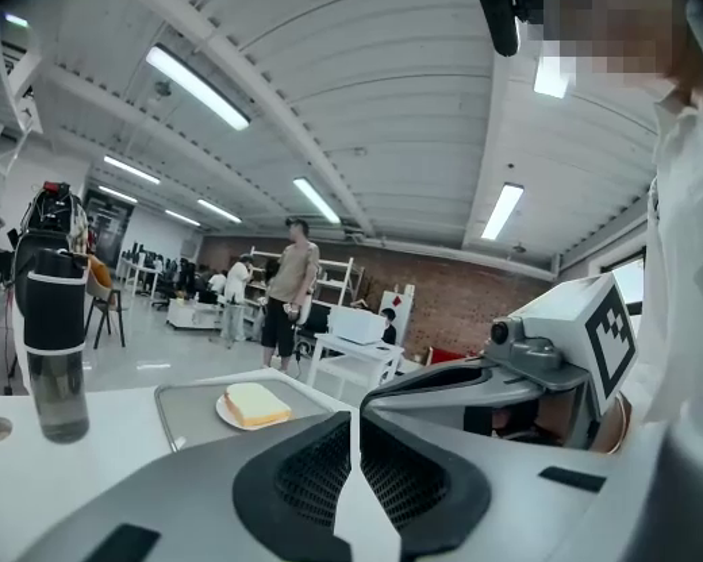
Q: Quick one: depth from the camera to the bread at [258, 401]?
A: 0.37 metres.
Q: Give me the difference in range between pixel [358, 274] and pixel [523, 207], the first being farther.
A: 2.26 metres.
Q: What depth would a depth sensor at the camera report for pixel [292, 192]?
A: 3.85 metres.
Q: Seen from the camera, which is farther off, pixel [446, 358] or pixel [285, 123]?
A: Pixel [446, 358].
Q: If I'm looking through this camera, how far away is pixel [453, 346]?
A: 3.53 metres.
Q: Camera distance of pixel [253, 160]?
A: 2.96 metres.
